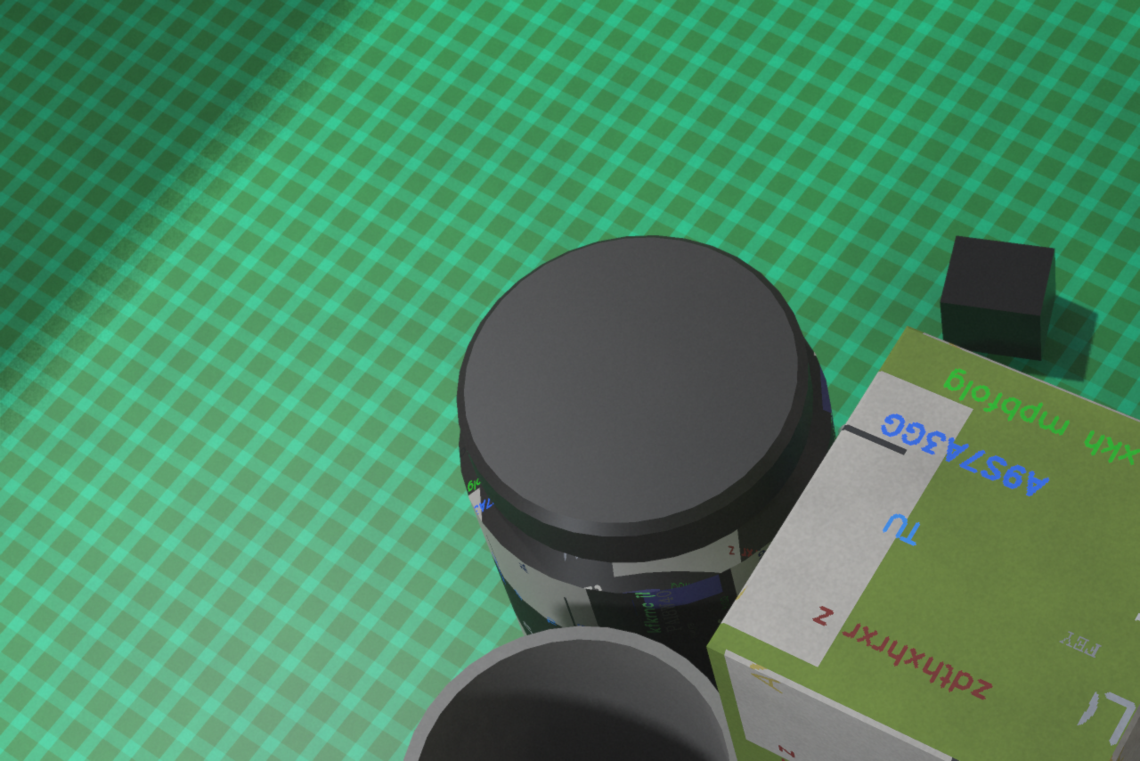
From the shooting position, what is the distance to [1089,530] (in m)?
0.445

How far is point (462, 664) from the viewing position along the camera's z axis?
2.149ft

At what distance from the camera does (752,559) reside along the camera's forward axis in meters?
0.531

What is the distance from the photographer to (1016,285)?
0.663 meters

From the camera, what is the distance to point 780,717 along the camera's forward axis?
454 mm

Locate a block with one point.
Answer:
(998,297)

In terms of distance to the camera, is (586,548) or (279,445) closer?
(586,548)

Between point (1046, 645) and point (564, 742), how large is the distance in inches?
6.18

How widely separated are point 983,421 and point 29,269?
14.50 inches

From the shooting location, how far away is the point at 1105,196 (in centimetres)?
69.8

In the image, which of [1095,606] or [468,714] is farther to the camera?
[468,714]

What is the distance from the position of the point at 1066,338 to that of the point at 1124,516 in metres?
0.236

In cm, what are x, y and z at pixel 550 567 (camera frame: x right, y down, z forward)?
(-0.4, 3.8, 53.4)

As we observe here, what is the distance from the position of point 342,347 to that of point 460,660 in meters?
0.104

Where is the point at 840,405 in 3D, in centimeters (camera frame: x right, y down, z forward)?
(7.0, 0.6, 67.7)

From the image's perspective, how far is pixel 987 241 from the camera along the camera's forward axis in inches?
26.43

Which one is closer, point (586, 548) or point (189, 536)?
point (586, 548)

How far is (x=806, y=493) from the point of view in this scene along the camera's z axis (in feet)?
1.503
